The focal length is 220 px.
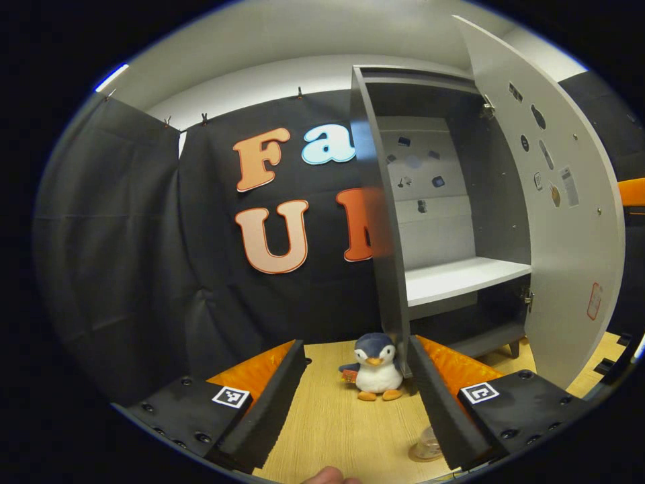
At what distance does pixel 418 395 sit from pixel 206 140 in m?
1.461

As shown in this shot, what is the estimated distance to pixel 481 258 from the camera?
22.01 inches

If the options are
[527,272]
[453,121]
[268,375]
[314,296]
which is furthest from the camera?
[314,296]

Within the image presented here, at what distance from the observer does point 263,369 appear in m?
0.102

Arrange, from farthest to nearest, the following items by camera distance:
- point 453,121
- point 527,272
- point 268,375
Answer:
point 453,121, point 527,272, point 268,375

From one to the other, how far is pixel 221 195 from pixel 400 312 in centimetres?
91.3

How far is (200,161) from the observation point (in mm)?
882

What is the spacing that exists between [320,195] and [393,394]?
81.8 centimetres

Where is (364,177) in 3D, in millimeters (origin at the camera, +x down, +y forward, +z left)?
(-213, 585, -117)

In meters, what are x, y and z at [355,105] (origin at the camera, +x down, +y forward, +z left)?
(-0.422, 0.471, -0.075)

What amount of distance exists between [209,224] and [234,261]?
0.225 meters

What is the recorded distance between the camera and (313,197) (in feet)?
2.799

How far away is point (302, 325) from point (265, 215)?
0.553 meters

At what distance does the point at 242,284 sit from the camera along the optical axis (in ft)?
2.962

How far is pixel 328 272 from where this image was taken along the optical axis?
2.766 ft

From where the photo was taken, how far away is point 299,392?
496 mm

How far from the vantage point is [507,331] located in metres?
0.363

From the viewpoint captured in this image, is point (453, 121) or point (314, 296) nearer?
point (453, 121)

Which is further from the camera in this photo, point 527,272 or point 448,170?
point 448,170

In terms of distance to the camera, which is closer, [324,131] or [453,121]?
[453,121]

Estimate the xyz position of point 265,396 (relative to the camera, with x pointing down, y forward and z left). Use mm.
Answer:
(82, 74, 31)

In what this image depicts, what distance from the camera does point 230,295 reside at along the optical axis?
2.921 feet

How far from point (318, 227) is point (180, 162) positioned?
2.734ft
